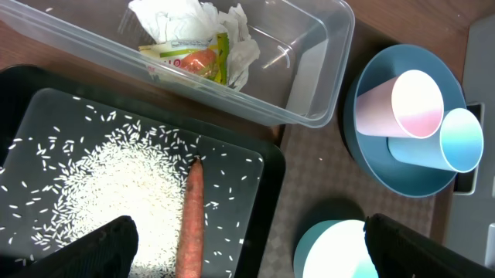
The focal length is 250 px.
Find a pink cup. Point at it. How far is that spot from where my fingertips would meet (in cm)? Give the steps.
Where the fingertips would meet: pixel (246, 228), depth ≈ 9.5 cm
Pink cup: pixel (416, 101), depth ≈ 29.8 cm
Forward = object depth − fingertip depth = 29.8 − 9.5 = 20.3 cm
Right of the fingertips ≈ 20.1 cm
Down from the fingertips ≈ -7.9 cm
Straight-line distance = √(forward² + right² + down²) = √(20.3² + 20.1² + (-7.9)²) = 29.6 cm
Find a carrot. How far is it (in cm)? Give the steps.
Location: (195, 252)
Edges: (182, 218), (203, 219)
Apparent size = √((203 − 182)² + (219 − 218)²) = 21 px
True size ≈ 2.1 cm
Depth = focal length × true size ÷ apparent size = 250 × 2.1 ÷ 21 = 25.0 cm
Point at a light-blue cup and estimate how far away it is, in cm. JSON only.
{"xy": [449, 151], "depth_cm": 31.5}
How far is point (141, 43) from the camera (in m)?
0.271
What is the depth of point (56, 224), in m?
0.237
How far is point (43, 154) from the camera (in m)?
0.238
